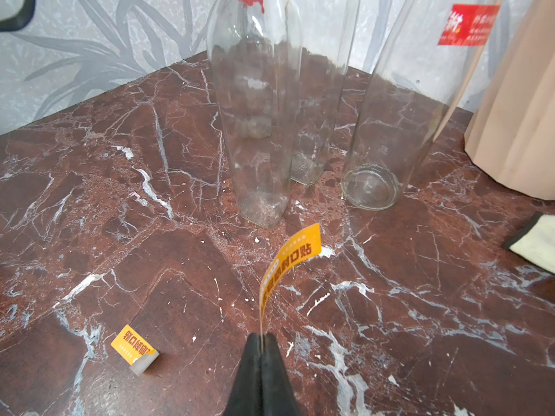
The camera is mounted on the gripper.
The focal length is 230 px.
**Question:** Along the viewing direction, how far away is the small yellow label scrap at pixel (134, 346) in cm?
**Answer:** 20.9 cm

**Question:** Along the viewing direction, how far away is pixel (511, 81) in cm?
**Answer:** 27.7 cm

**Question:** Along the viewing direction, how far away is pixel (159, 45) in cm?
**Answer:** 56.3 cm

